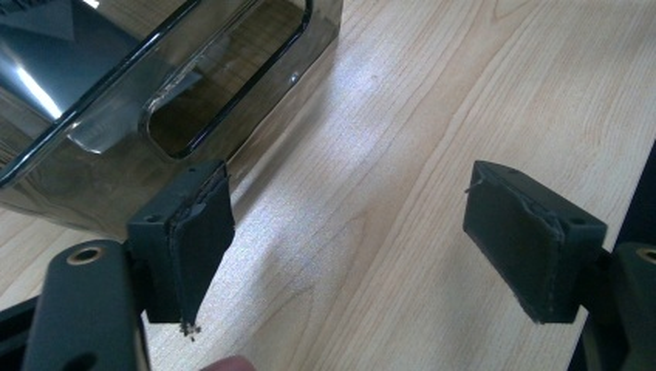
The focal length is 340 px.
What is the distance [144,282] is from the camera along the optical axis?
0.071 m

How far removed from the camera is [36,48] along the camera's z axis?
0.134 metres

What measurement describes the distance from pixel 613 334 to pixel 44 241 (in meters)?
0.191

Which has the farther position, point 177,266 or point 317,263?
point 317,263

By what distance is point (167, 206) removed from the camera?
7.5cm

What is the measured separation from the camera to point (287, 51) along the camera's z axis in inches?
5.53

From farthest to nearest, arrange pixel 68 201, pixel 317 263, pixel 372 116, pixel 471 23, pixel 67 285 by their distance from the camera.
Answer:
pixel 471 23 → pixel 372 116 → pixel 317 263 → pixel 68 201 → pixel 67 285

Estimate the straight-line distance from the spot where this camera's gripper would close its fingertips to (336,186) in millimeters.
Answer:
46

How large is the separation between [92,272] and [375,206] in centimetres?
11.0

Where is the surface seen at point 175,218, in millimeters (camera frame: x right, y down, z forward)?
(-33, 7, 73)

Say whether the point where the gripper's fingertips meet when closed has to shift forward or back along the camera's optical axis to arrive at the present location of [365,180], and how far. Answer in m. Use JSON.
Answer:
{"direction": "forward", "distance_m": 0.047}

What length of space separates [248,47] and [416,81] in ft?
0.297

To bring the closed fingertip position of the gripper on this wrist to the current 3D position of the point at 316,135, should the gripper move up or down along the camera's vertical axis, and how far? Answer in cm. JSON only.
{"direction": "up", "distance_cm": 2.0}

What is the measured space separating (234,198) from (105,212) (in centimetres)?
5.4

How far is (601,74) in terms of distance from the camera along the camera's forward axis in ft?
0.592

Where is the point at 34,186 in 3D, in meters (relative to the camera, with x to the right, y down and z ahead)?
(-0.067, 0.000, 0.076)

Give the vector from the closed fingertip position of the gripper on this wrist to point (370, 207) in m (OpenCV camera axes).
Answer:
(0.014, 0.015, 0.043)

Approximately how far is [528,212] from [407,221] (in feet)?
0.235

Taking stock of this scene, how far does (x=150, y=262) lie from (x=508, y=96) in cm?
17.8

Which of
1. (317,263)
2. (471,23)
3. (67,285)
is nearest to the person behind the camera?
(67,285)

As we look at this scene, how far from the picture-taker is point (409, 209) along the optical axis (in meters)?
0.151

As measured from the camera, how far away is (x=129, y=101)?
0.281 feet

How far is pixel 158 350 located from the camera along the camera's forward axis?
0.421 feet

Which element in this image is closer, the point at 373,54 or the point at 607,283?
the point at 607,283

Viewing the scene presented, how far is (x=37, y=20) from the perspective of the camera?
5.40 inches

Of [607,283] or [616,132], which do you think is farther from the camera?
[616,132]

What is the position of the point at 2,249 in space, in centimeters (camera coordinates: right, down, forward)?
(-13.5, 2.7, 13.9)
